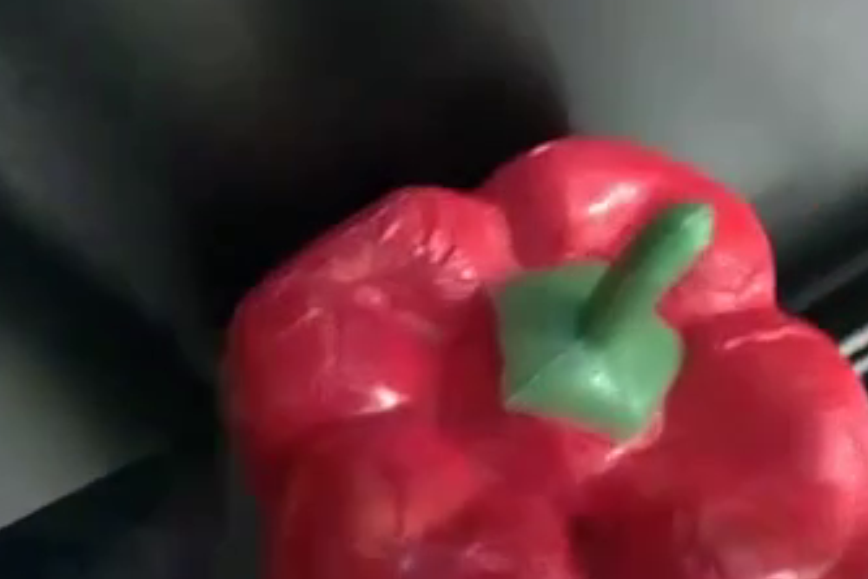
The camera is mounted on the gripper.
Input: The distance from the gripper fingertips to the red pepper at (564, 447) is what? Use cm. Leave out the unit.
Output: 2.6
